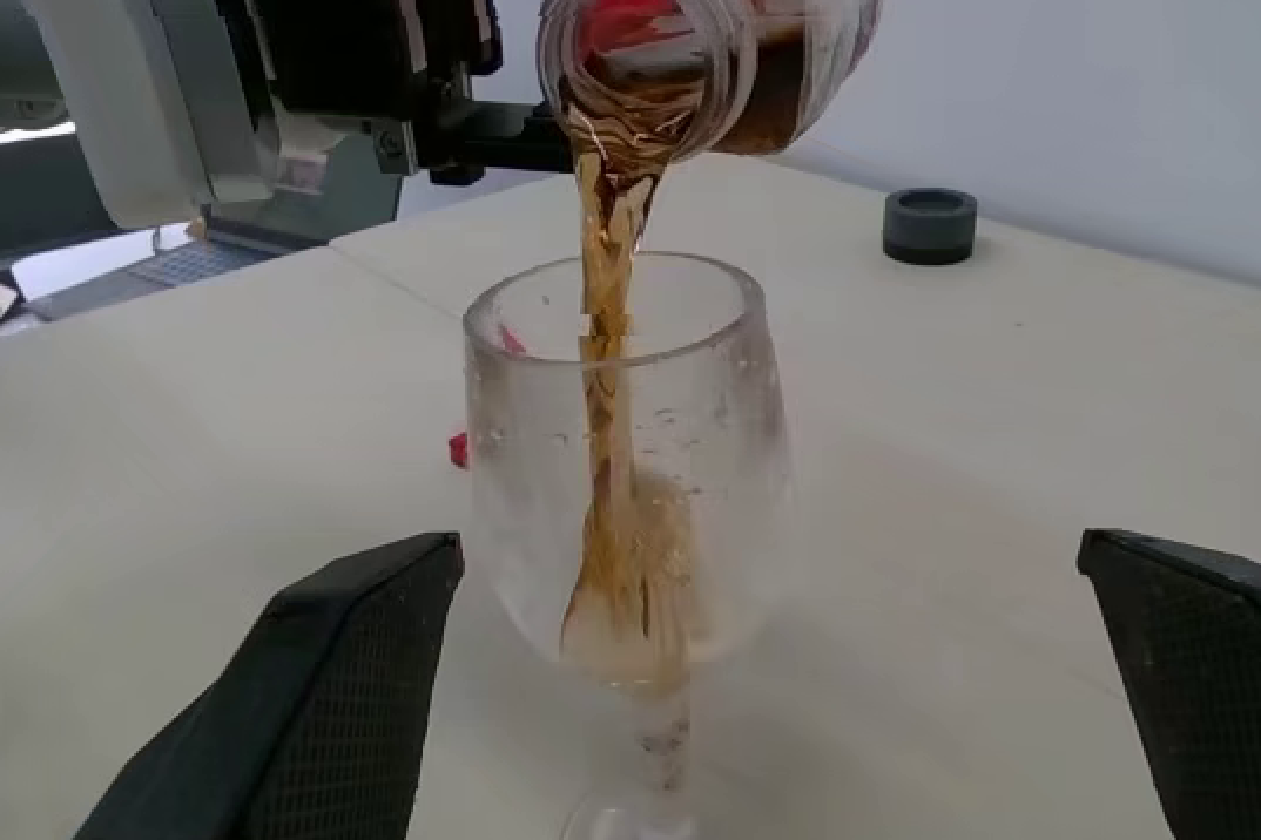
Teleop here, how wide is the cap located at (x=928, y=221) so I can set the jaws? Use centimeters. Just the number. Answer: 6
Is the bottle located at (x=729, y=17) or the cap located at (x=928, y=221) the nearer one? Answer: bottle
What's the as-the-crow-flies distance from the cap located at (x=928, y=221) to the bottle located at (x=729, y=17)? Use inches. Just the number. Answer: 20
